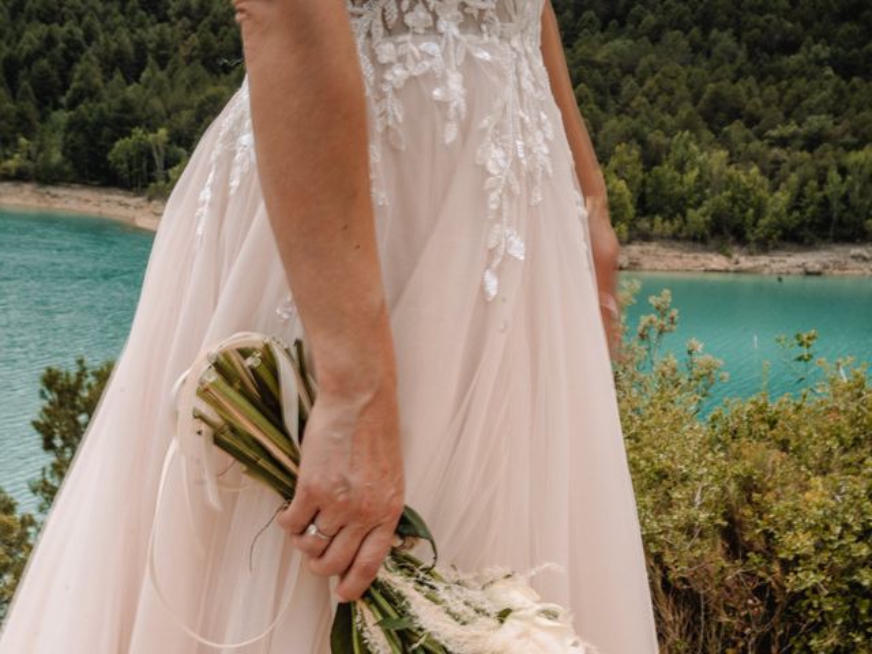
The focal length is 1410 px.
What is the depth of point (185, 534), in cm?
116.1
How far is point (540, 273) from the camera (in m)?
1.25
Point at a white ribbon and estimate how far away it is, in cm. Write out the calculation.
Pixel: (203, 454)
Edge pixels: (190, 634), (236, 334)
Size in the image = √((236 - 190)² + (634 - 334)²) = 304 px
Physical size ≈ 24.0 cm
Distance = focal length × physical size / size in the image = 1410 × 24.0 / 304 = 111.3 cm
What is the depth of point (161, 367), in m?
1.26
